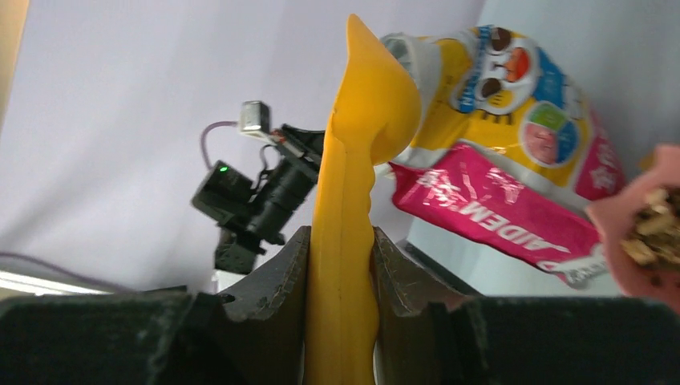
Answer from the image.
nearest to cam (point (x=605, y=114)|point (x=293, y=303)) = point (x=293, y=303)
point (x=298, y=290) camera range (centimeters) = 9.4
lens-to-point (x=38, y=58) distance (centimeters) = 71.0
point (x=285, y=338) depth (from camera) (centimeters) = 7.6
